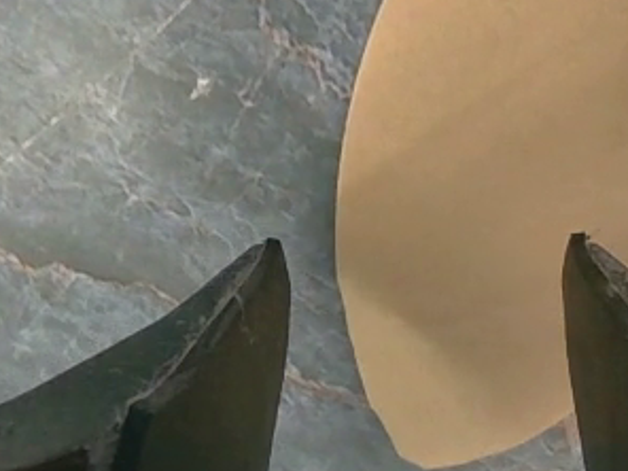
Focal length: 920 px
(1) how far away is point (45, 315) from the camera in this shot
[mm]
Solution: 170 mm
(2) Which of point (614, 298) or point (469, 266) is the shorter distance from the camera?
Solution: point (614, 298)
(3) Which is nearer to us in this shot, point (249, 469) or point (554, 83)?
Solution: point (249, 469)
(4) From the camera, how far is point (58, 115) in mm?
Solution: 153 mm
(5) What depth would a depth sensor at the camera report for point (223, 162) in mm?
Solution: 158 mm
